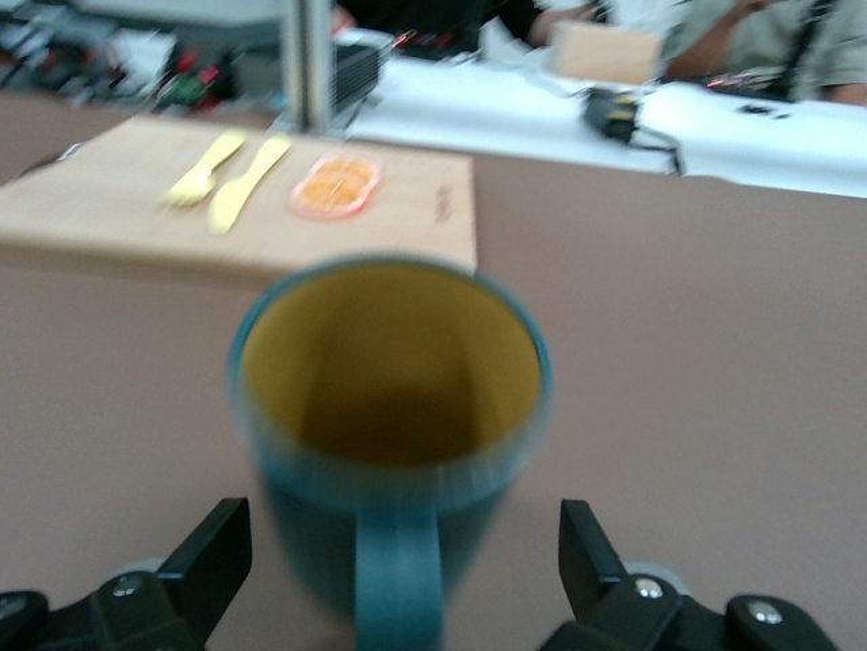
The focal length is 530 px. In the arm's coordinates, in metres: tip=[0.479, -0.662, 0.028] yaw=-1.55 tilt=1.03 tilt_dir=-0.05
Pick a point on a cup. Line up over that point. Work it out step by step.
Cup: at (392, 407)
Spot straight below the gripper: (397, 583)
Gap right in the picture ≈ -0.008 m
Gap up in the picture ≈ 0.039 m
Picture right, in the arm's axes = (cos(yaw), sin(yaw)) = (cos(-1.55), sin(-1.55)) = (0.021, -1.000)
Picture up, in the arm's axes = (-sin(yaw), cos(yaw)) = (1.000, 0.021)
Move = gap right * picture right + gap up * picture up = -0.008 * (0.021, -1.000) + 0.039 * (1.000, 0.021) = (0.039, 0.009) m
Target = tip + move = (0.479, -0.662) + (0.039, 0.009) = (0.518, -0.653) m
Distance to move = sqrt(0.039^2 + 0.009^2) = 0.040 m
Already lined up (within 0.02 m)? 0.040 >= 0.02, so no
